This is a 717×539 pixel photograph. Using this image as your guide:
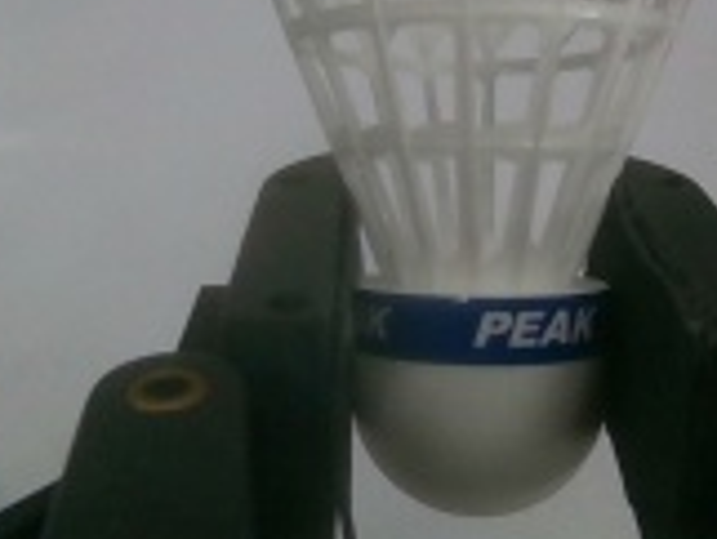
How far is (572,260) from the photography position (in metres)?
0.089

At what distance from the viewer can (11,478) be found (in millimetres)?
287

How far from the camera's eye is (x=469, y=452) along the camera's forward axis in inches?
3.52

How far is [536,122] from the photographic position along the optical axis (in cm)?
8.0

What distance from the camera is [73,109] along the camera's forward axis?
1.037 feet

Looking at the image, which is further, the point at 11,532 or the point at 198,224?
the point at 198,224

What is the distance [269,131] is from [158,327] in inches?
3.04

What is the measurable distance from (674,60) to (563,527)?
192 mm

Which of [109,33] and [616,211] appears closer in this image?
[616,211]

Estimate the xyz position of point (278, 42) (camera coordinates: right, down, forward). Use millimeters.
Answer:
(-29, -81, 342)

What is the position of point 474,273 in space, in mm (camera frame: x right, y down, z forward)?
(10, 0, 87)

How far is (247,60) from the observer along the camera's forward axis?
337mm

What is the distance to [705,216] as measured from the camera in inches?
3.58

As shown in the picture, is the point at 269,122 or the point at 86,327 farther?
the point at 269,122

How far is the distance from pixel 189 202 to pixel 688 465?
10.20 inches

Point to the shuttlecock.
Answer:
(483, 91)

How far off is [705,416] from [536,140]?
0.085 feet

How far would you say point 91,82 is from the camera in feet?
1.048
